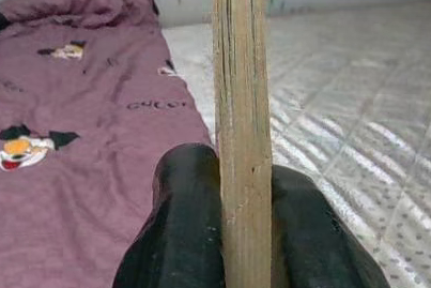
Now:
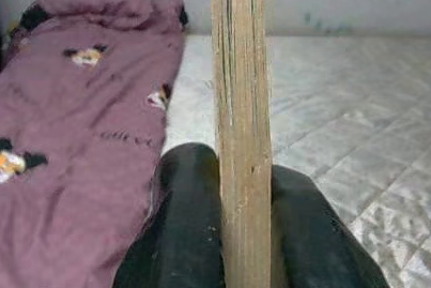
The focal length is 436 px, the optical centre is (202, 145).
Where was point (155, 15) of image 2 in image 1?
[127, 8]
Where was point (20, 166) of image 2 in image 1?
[48, 146]
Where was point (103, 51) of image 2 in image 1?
[83, 46]
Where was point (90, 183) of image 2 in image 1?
[144, 144]
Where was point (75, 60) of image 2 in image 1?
[57, 55]
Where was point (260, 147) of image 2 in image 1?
moved
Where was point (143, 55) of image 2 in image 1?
[129, 42]
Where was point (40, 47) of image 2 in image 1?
[9, 51]
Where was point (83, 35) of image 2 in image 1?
[54, 36]
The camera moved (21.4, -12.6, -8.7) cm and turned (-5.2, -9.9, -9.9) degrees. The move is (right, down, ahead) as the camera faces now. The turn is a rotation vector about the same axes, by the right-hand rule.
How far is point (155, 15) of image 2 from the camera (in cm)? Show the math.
In image 1: (127, 8)
Lens distortion: small
Without the rotation = (127, 8) rotated by (5.2, 9.9, 9.9) degrees = (230, -40)
Shift in x = 230 - 155 = 75 px
Pixels from centre = 230 - 202 = 28 px
Depth = (focal length * move right - pixels from centre * move ahead) / shift = (436 * 21.4 - 28 * (-8.7)) / 75 = (9330.4 - (-243.6)) / 75 = 9574 / 75 = 127.7 cm
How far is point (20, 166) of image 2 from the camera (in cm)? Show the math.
In image 1: (48, 146)
Lens distortion: small
Without the rotation = (48, 146) rotated by (5.2, 9.9, 9.9) degrees = (133, 88)
Shift in x = 133 - 20 = 113 px
Pixels from centre = 133 - 202 = -69 px
Depth = (focal length * move right - pixels from centre * move ahead) / shift = (436 * 21.4 - (-69) * (-8.7)) / 113 = (9330.4 - 600.3) / 113 = 8730.1 / 113 = 77.3 cm
